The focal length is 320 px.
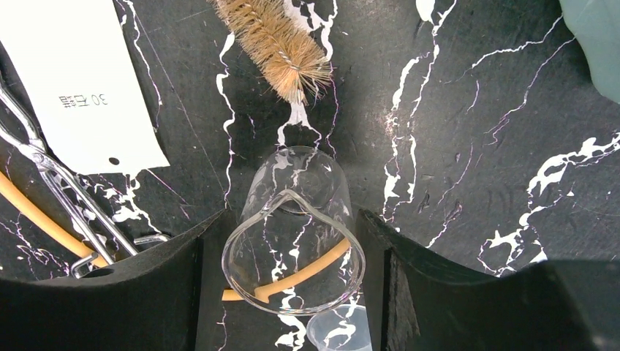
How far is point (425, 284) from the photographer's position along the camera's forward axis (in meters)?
0.059

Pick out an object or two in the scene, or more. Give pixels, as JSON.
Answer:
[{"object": "beaker", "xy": [294, 191]}]

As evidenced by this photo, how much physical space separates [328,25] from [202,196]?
12.0 cm

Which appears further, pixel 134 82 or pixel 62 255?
pixel 62 255

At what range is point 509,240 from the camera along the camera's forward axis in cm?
20.8

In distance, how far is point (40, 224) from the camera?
0.651 ft

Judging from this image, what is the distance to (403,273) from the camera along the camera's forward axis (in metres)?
0.073

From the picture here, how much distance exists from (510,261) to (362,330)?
0.124 m

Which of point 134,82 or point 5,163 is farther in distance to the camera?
point 5,163

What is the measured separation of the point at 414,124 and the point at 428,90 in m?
0.019

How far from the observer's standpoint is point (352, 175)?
185 millimetres

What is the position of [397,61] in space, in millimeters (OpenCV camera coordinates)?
(42, -57, 153)

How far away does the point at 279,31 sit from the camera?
146 millimetres

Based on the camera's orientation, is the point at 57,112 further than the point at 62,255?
No

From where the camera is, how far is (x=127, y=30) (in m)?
0.148

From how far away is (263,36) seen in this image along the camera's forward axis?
0.483 feet

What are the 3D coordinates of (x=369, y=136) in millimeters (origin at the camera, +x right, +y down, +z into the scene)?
(32, -23, 173)
